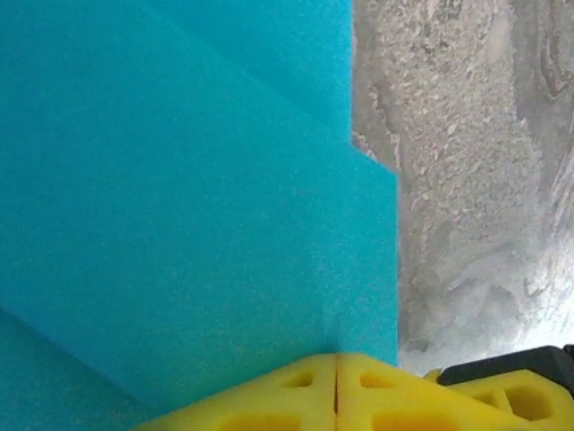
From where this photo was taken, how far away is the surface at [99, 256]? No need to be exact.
The distance from the camera to the surface at [99, 256] is 6 centimeters.
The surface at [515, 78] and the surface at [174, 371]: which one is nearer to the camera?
Measured from the camera, the closer of the surface at [515, 78] and the surface at [174, 371] is the surface at [174, 371].
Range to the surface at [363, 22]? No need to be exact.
Along the camera's viewing axis, the surface at [363, 22] is 9 centimeters out.
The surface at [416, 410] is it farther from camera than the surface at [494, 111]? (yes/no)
no
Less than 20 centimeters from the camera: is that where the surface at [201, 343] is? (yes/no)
yes
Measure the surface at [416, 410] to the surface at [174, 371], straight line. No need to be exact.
distance from the surface at [416, 410] to the surface at [174, 371] is roughly 3 centimeters
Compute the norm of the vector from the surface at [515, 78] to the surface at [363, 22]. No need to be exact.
Straight-line distance, the surface at [515, 78] to the surface at [363, 22]: 8 centimeters.
